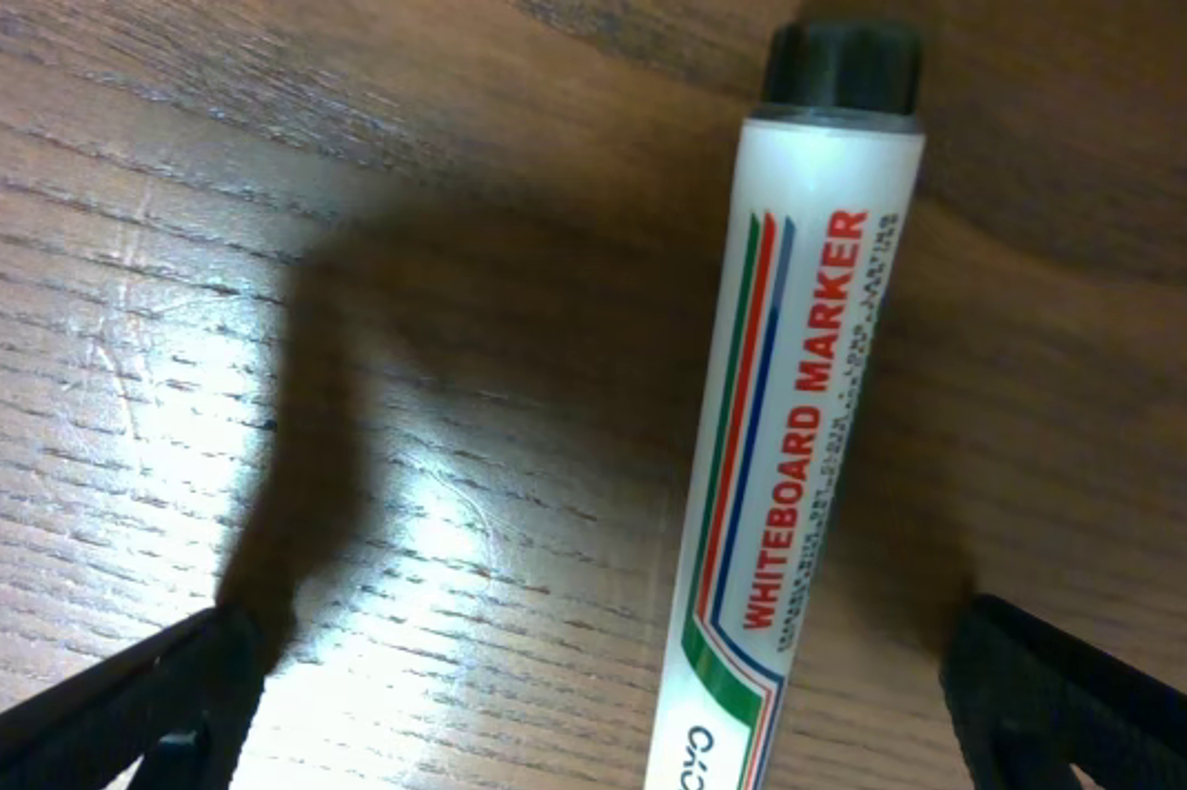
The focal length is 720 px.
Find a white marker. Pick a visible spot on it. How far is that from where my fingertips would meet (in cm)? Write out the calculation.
Where the fingertips would meet: pixel (589, 660), depth ≈ 9.5 cm
White marker: pixel (830, 140), depth ≈ 6.1 cm
Forward = object depth − fingertip depth = 6.1 − 9.5 = -3.4 cm
Right of the fingertips ≈ 2.1 cm
Down from the fingertips ≈ -5.6 cm
Straight-line distance = √(forward² + right² + down²) = √((-3.4)² + 2.1² + (-5.6)²) = 6.9 cm
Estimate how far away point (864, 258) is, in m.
0.064
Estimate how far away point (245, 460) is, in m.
0.089
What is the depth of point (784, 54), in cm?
6.6
